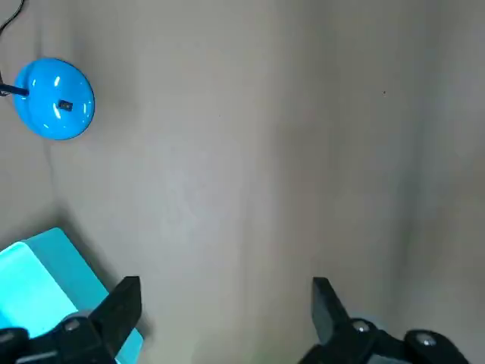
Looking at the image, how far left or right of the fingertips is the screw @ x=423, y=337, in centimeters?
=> 6.4 right
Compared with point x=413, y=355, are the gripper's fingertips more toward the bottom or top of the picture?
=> top
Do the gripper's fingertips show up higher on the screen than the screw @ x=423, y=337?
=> yes
